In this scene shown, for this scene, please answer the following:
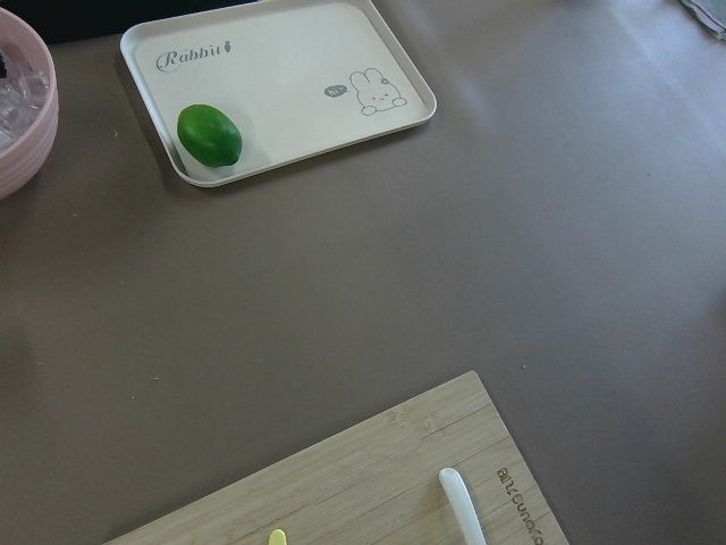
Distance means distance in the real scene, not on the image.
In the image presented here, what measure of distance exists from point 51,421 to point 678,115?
0.804m

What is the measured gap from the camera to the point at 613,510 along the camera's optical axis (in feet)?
1.518

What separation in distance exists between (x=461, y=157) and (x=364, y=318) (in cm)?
23.3

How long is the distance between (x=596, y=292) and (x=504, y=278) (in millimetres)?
103

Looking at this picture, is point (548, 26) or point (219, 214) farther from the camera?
point (548, 26)

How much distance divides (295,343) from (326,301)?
0.050 metres

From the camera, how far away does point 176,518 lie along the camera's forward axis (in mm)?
385

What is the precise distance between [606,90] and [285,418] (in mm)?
595

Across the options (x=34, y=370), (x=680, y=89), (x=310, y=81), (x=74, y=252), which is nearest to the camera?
(x=34, y=370)

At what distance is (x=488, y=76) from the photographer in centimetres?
66.9

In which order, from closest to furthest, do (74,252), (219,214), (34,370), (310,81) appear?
(34,370) < (74,252) < (219,214) < (310,81)

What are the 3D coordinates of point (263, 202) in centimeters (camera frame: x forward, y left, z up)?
(52.8, 10.0, 7.3)

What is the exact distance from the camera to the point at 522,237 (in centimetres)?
57.2

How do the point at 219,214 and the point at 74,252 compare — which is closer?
the point at 74,252

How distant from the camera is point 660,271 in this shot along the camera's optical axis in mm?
588

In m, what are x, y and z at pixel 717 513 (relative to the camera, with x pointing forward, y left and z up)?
(0.479, -0.324, -0.218)

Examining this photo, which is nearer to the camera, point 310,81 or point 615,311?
point 615,311

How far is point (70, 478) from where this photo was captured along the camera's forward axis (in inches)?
15.50

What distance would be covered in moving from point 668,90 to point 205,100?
618 millimetres

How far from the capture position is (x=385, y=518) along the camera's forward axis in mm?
413

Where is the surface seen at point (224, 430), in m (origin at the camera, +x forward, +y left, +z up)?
(0.429, 0.113, -0.126)

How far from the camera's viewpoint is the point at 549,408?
49.3cm

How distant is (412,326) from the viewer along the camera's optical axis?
0.501m
